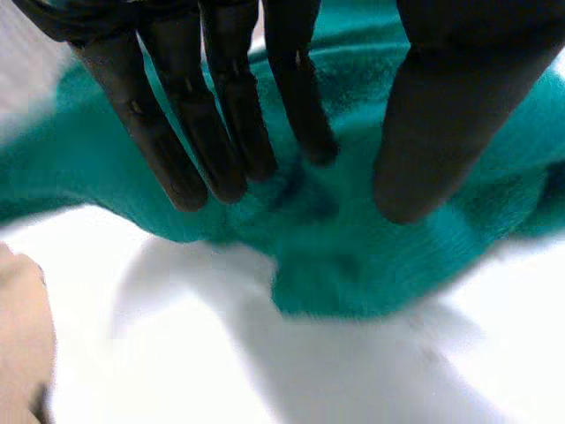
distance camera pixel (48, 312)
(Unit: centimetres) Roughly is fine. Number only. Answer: 28
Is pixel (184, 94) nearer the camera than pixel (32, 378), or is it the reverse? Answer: pixel (184, 94)
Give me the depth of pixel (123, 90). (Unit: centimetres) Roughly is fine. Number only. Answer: 10
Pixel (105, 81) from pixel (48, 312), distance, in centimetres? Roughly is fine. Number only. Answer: 26
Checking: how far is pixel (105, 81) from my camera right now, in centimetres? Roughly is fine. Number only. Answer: 10
